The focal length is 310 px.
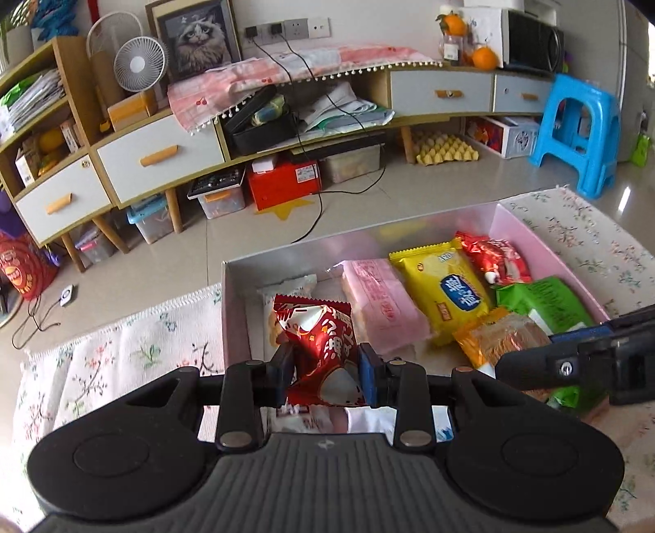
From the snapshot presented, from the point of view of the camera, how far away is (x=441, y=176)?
99.6 centimetres

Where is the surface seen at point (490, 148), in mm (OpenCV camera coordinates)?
(746, -584, 1137)

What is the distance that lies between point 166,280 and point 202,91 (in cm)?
54.5

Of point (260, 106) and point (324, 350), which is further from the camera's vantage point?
point (260, 106)

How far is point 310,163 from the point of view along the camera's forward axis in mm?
908

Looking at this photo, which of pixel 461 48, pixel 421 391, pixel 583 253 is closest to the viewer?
pixel 421 391

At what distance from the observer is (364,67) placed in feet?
2.44

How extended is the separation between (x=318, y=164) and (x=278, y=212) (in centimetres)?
20.1

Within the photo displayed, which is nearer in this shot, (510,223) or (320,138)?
(510,223)

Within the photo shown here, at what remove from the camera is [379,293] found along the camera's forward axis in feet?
0.64

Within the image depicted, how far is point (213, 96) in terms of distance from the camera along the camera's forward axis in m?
0.67

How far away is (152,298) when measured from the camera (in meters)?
0.75

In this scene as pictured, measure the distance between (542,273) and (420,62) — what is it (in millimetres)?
891

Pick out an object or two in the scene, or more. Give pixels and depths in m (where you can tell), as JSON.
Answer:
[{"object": "long low cabinet", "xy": [256, 156], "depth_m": 0.846}, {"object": "pink box", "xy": [546, 253], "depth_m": 0.197}, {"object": "blue stool", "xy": [577, 127]}, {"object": "white fan", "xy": [138, 64], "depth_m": 0.605}, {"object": "red packet", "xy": [322, 340], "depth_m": 0.138}, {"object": "pale tiled floor", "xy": [184, 253], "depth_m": 0.859}]

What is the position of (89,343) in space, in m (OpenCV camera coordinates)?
(-0.231, 0.064, 0.230)

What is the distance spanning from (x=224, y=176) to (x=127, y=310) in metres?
0.49

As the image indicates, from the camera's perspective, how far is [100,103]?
0.65 m

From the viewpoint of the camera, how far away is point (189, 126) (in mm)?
700
